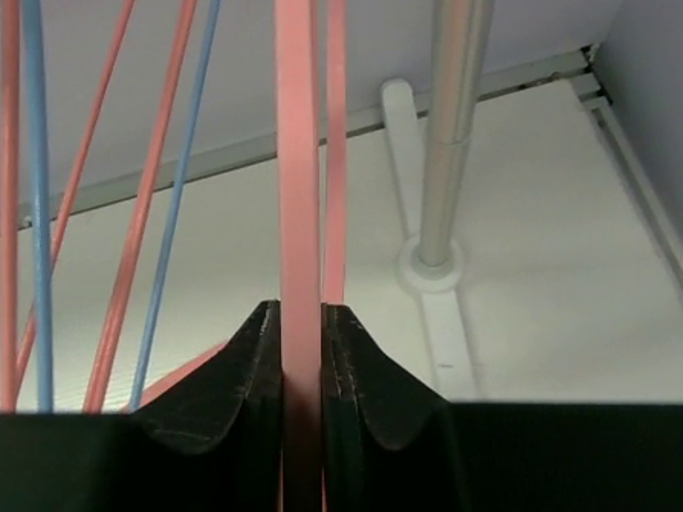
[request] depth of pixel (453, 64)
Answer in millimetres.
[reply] 237 mm
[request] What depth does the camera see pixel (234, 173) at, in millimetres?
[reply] 588 mm
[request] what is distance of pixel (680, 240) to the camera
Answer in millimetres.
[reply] 564 mm
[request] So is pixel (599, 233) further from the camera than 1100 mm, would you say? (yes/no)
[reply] no
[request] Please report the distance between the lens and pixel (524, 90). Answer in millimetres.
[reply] 602 mm
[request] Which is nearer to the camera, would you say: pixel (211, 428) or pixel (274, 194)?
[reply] pixel (211, 428)
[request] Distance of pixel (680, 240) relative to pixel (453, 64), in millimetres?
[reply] 425 mm
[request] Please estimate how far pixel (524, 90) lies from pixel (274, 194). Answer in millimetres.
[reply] 269 mm
